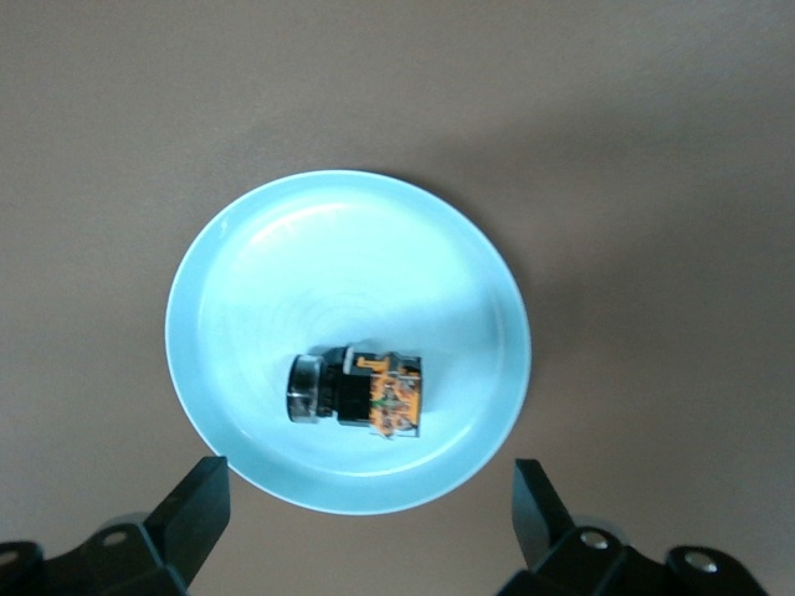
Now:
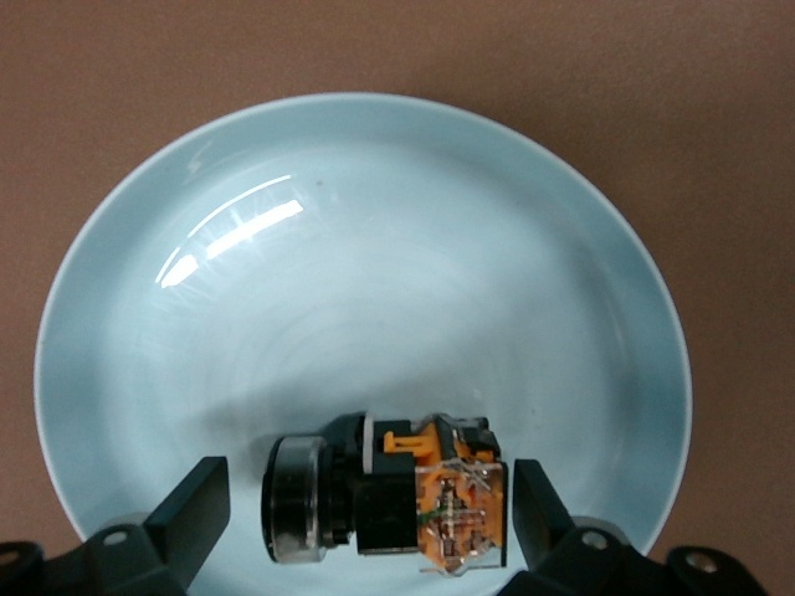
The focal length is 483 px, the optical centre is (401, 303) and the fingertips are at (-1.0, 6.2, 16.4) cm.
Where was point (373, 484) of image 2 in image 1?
[348, 380]
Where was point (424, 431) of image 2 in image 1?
[382, 359]
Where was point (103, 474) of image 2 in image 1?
[196, 370]
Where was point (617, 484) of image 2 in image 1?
[492, 402]
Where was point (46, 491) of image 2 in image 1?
[169, 384]
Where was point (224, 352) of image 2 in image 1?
[271, 302]
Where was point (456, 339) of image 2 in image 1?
[406, 308]
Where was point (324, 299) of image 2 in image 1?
[332, 277]
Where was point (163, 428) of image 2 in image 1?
[230, 344]
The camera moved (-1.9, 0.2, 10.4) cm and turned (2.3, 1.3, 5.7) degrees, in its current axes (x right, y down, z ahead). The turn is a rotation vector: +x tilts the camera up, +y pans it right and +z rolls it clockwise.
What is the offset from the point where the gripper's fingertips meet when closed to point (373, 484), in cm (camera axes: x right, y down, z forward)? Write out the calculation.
Match in image 1: (348, 380)
Lens distortion: small
Without the rotation = (348, 380) rotated by (-2.3, -1.3, -5.7) degrees = (345, 406)
Parallax in y = 406 - 484 = -78 px
Pixels from centre = 406 - 303 = 103 px
Depth = (focal length * move down - pixels from centre * move ahead) / parallax = (483 * 0.2 - 103 * 10.4) / (-78) = (96.6 - 1071.2) / (-78) = -974.6 / (-78) = 12.5 cm
Right of the camera = (x - centre x) * depth / focal length = (373 - 401) * 12.5 / 483 = -0.7 cm
Down from the camera = (y - centre y) * depth / focal length = (484 - 303) * 12.5 / 483 = 4.7 cm
From the fingertips = (right, down, depth) - fingertips = (-0.7, 4.7, 12.5) - (-1.0, 6.2, 16.4) = (0.3, -1.5, -3.9) cm
Between the fingers? no
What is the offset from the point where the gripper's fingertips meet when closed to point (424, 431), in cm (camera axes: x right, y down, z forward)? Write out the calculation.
Match in image 1: (382, 359)
Lens distortion: small
Without the rotation = (382, 359) rotated by (-2.3, -1.3, -5.7) degrees = (378, 381)
Parallax in y = 381 - 431 = -50 px
Pixels from centre = 381 - 303 = 78 px
Depth = (focal length * move down - pixels from centre * move ahead) / parallax = (483 * 0.2 - 78 * 10.4) / (-50) = (96.6 - 811.2) / (-50) = -714.6 / (-50) = 14.3 cm
Right of the camera = (x - centre x) * depth / focal length = (424 - 401) * 14.3 / 483 = 0.7 cm
Down from the camera = (y - centre y) * depth / focal length = (431 - 303) * 14.3 / 483 = 3.8 cm
From the fingertips = (right, down, depth) - fingertips = (0.7, 3.8, 14.3) - (-1.0, 6.2, 16.4) = (1.7, -2.4, -2.1) cm
Between the fingers? no
